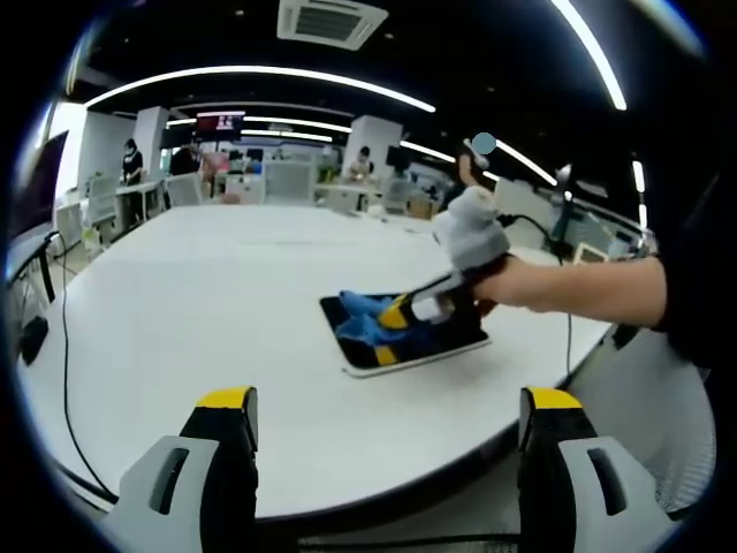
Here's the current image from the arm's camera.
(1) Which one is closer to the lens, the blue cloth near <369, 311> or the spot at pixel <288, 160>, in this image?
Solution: the blue cloth near <369, 311>
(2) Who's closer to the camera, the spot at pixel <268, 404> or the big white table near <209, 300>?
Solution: the spot at pixel <268, 404>
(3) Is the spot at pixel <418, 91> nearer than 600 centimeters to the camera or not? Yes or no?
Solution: yes
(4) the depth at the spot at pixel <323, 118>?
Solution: 463 centimeters
